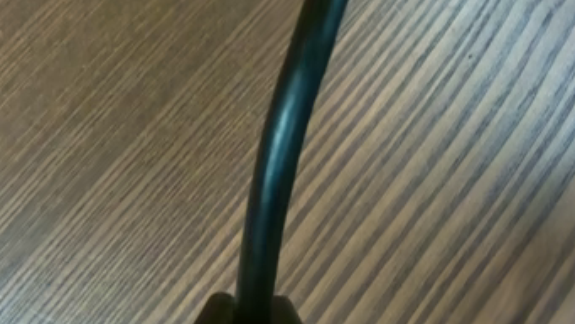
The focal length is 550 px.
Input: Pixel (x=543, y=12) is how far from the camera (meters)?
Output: about 0.232 m
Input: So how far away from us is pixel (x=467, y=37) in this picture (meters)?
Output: about 0.227 m
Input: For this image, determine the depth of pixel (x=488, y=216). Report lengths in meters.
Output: about 0.217 m
